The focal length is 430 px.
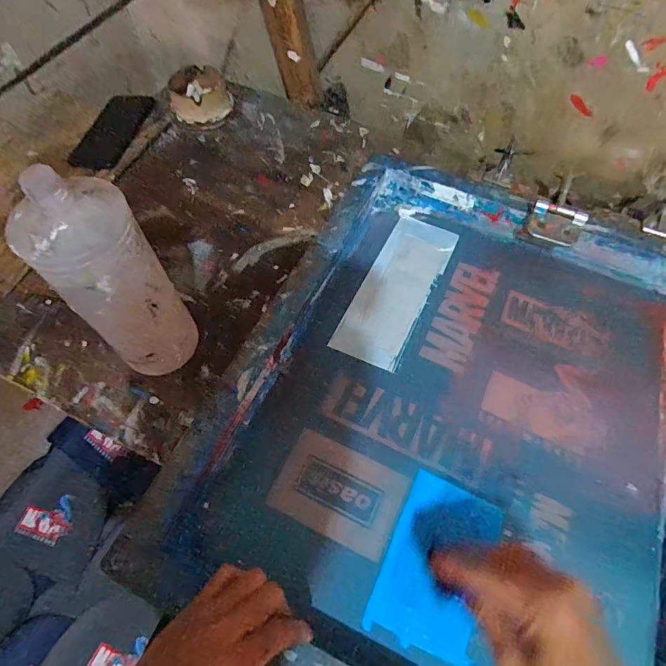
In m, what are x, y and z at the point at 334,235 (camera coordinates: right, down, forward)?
(0.002, -0.115, 0.508)

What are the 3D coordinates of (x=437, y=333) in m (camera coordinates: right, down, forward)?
(0.119, 0.000, 0.486)

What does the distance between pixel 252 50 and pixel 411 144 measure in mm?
321

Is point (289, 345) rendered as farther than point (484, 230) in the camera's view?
No

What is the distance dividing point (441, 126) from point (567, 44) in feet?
0.624

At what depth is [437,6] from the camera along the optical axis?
54.1cm

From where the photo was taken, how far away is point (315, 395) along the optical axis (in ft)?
1.456

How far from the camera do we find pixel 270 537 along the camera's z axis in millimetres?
368

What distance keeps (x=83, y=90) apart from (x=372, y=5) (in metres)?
0.514

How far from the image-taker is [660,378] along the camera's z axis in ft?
1.537

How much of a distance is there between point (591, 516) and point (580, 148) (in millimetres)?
477

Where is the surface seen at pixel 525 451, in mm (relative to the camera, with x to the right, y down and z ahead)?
(192, 119, 427)

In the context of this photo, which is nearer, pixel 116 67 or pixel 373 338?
pixel 373 338

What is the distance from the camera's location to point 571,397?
45.5 cm

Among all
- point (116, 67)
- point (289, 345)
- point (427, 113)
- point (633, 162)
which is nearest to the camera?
point (289, 345)

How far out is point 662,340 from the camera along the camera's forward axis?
1.616 ft

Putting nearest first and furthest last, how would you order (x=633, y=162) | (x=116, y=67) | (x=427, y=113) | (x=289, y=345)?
1. (x=289, y=345)
2. (x=633, y=162)
3. (x=427, y=113)
4. (x=116, y=67)

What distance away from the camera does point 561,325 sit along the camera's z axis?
1.632ft

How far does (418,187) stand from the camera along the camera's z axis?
0.568 metres

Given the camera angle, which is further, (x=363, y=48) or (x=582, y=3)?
(x=363, y=48)

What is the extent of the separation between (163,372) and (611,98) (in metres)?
0.622

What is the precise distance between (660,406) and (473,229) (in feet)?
0.955

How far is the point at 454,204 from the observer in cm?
56.4
